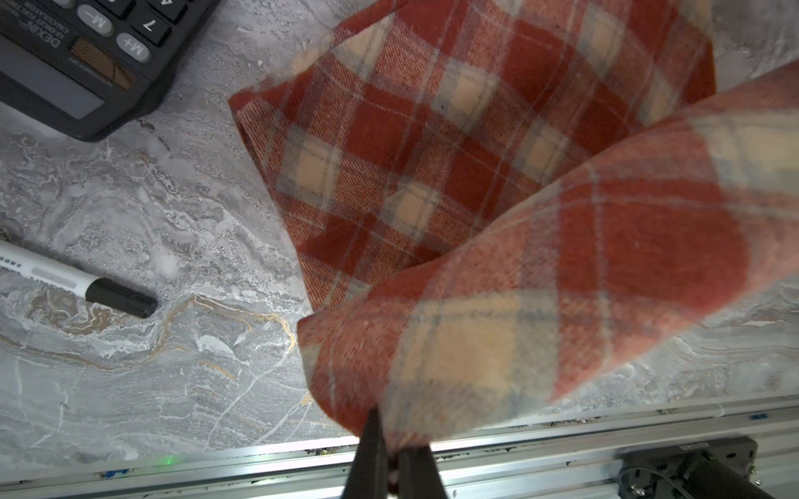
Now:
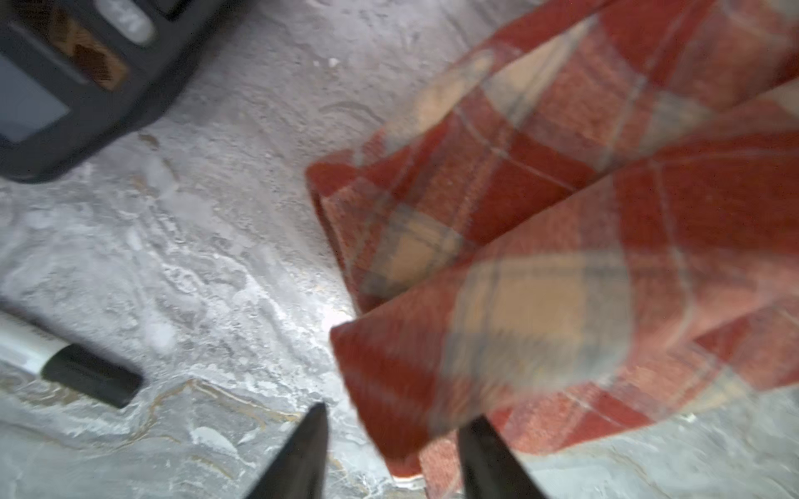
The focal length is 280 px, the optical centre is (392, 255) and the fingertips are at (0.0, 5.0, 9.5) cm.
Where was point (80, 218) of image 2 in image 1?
[105, 185]
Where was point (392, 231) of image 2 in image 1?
[292, 145]
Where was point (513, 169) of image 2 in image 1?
[368, 106]
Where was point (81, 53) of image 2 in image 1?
[109, 70]
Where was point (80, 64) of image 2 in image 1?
[109, 76]
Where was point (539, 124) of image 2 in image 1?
[379, 78]
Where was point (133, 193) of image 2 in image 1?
[140, 163]
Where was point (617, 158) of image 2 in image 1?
[426, 95]
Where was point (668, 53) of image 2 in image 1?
[449, 35]
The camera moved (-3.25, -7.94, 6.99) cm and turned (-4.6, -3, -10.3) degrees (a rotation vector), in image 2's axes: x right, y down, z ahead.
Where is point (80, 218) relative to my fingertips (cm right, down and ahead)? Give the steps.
Match in image 1: (105, 185)
Lens distortion: small
Corrected for the turn = (105, 185) rotated by (4.6, 3, 10.3) degrees = (144, 116)
Shift in y = 116 − 218 = -102 px
Pixels from centre = 116 − 255 = -139 px
Depth = (focal length × move down − pixels from centre × move ahead) / shift = (280 × (-7.94) − (-139) × 6.99) / (-102) = (-2223.2 − (-971.61)) / (-102) = -1251.59 / (-102) = 12.3 cm
Right of the camera = (x − centre x) × depth / focal length = (80 − 392) × 12.3 / 280 = -13.7 cm
Down from the camera = (y − centre y) × depth / focal length = (218 − 255) × 12.3 / 280 = -1.6 cm
Offset = (right, down, depth) − fingertips = (-13.7, -1.6, 12.3) − (0.0, 5.0, 9.5) = (-13.7, -6.6, 2.8) cm
Would the fingertips close on that exact spot? no
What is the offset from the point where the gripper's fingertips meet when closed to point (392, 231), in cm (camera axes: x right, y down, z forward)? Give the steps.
Match in image 1: (292, 145)
Lens distortion: small, but non-square pixels can throw off triangulation
Estimated depth ≈ 10.4 cm
Right of the camera = (x − centre x) × depth / focal length = (392 − 392) × 10.4 / 280 = 0.0 cm
Down from the camera = (y − centre y) × depth / focal length = (231 − 255) × 10.4 / 280 = -0.9 cm
Offset = (right, down, depth) − fingertips = (0.0, -0.9, 10.4) − (0.0, 5.0, 9.5) = (0.0, -5.9, 0.9) cm
Would the fingertips close on that exact spot? no
